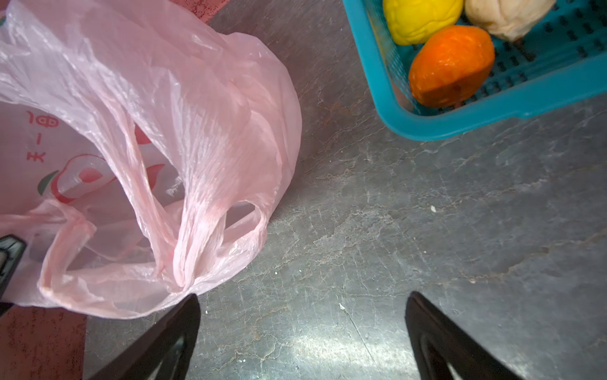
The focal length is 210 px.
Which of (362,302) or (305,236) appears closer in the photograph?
(362,302)

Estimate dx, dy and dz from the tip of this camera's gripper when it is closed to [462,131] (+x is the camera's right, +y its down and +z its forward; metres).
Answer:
(0.092, -0.078, 0.025)

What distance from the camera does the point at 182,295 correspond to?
0.203 meters

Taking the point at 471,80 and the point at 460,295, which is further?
the point at 460,295

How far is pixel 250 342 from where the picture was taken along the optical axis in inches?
11.64

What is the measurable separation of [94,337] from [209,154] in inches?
27.54

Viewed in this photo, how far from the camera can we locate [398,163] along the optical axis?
230 millimetres

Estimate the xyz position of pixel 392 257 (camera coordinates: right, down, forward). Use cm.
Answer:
(9.6, 7.1, 22.1)

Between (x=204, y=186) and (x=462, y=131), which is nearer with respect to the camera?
(x=462, y=131)

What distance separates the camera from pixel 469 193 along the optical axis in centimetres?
19.6

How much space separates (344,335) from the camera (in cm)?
23.6

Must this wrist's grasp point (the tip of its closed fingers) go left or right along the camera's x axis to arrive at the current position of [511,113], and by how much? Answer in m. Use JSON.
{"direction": "right", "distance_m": 0.110}

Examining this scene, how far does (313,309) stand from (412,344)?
0.614ft

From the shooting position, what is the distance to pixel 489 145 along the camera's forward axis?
19.3cm

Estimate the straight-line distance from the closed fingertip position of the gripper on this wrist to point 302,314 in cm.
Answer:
19.6

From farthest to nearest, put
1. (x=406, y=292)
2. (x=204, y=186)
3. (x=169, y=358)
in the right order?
1. (x=406, y=292)
2. (x=204, y=186)
3. (x=169, y=358)

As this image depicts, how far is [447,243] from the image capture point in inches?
7.85

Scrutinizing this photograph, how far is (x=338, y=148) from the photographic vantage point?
0.267 meters

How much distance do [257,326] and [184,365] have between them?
9.44 inches

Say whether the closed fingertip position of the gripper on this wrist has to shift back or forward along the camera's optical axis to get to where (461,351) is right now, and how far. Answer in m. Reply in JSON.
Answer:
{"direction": "back", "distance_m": 0.033}

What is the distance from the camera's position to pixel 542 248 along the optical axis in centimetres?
16.9

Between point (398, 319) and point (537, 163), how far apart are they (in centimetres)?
17.7

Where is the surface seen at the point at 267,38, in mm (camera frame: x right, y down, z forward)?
(-54, -227, 354)

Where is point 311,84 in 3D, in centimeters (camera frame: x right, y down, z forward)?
(1.6, -13.2, 29.9)

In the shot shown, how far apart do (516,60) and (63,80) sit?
1.124 feet

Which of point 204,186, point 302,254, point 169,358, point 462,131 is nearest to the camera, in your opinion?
point 169,358

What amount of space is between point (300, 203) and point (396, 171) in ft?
0.401
